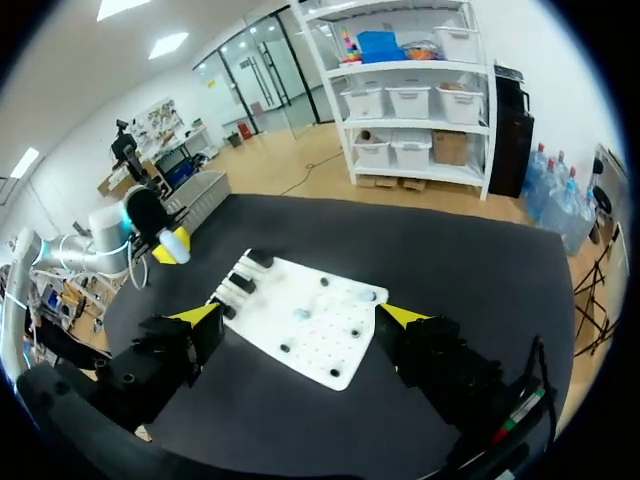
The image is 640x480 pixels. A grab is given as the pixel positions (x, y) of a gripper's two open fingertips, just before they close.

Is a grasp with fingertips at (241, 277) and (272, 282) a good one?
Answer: No

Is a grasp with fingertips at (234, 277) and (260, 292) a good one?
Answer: Yes

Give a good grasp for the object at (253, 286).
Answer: [[234, 299], [254, 272]]

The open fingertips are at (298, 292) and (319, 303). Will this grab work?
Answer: No

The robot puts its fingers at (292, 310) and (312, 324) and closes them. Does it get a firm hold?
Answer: Yes

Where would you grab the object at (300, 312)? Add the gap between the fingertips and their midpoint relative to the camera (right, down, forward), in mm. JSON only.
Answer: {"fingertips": [[294, 328], [312, 305]], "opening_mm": 44, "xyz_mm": [-5, 122, 293]}

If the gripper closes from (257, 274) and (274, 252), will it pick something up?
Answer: Yes

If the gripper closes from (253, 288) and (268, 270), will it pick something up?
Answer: No

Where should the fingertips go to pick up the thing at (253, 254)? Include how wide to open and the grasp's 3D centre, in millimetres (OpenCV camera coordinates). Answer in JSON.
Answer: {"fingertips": [[250, 274], [272, 249]], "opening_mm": 66, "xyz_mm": [-87, 55, 399]}

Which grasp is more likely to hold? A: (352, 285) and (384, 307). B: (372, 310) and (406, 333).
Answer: A

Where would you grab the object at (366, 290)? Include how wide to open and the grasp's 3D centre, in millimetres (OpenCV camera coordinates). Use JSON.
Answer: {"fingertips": [[352, 287], [385, 303]], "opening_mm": 58, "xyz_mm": [89, 90, 288]}

